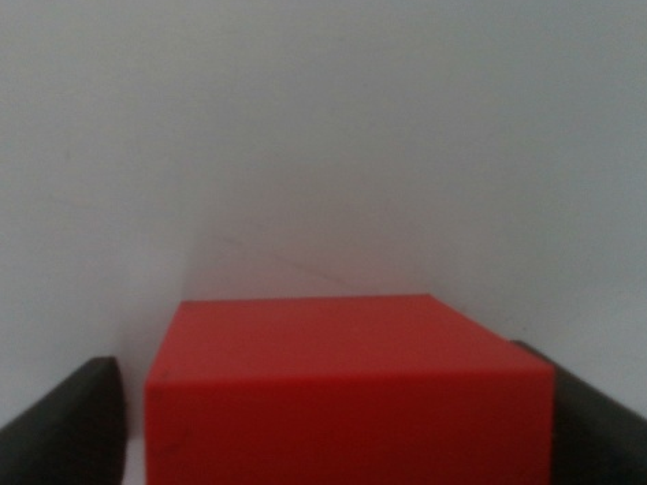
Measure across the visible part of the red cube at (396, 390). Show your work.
Physical size ≈ 5.7 cm
Opposite edges: (147, 390), (551, 390)
Size in pixels = 551 − 147 = 404 px
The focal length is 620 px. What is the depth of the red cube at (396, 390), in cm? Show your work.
Distance = focal length × physical size / size in pixels = 620 × 5.7 / 404 = 8.7 cm
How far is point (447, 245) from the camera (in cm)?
12.7
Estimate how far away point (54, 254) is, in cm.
12.1
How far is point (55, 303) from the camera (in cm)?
12.2
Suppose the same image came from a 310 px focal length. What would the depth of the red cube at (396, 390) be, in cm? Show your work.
Distance = focal length × physical size / size in pixels = 310 × 5.7 / 404 = 4.4 cm
